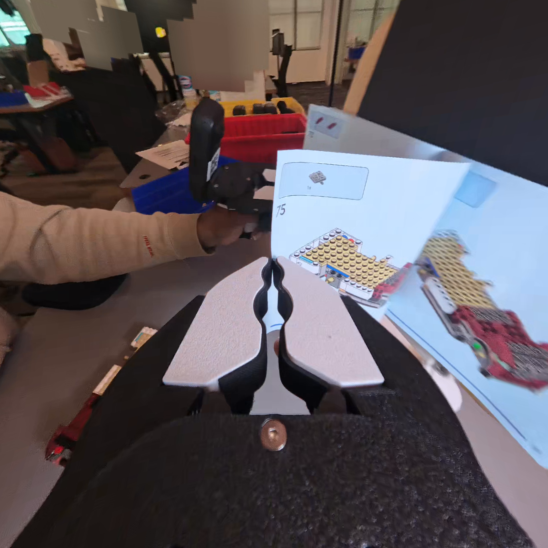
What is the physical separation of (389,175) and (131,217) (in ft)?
1.226

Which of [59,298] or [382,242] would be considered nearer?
[382,242]

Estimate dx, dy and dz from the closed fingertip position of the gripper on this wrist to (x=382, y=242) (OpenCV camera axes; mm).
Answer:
(78, -14, 21)

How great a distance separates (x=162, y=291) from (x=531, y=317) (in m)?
0.499

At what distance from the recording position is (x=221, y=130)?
25.8cm

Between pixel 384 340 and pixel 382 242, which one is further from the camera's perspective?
pixel 382 242

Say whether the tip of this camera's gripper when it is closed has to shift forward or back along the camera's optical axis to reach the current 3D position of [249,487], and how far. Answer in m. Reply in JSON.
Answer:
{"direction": "back", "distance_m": 0.102}

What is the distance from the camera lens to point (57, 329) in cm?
40.7

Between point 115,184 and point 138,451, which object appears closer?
point 138,451

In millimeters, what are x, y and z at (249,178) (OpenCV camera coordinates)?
(-31, -124, 299)

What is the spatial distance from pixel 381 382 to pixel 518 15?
24.5 cm

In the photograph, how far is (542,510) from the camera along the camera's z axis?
23.8 centimetres

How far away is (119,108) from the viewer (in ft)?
3.422

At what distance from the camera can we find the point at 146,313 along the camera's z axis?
426 millimetres

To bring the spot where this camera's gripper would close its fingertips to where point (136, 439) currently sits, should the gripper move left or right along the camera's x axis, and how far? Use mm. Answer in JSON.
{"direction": "left", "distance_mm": 31}

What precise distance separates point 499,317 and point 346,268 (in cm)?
10.2

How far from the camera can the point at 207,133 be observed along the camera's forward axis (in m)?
0.240

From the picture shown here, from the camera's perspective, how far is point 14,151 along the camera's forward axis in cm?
309.7

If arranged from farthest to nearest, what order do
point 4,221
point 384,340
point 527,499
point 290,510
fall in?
point 4,221 > point 527,499 > point 384,340 > point 290,510

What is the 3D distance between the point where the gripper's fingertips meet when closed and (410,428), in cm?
10.6

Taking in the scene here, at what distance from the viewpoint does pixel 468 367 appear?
0.169 metres

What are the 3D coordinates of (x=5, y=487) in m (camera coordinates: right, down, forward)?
(-0.308, 0.245, 0.264)

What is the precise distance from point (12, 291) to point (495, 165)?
1962mm

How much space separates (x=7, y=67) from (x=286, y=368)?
543.7cm

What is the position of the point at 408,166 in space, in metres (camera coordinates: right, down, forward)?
(0.080, -0.064, 0.137)

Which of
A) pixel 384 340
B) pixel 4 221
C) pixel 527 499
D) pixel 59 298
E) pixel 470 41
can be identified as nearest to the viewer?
pixel 384 340

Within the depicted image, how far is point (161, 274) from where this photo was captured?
495 millimetres
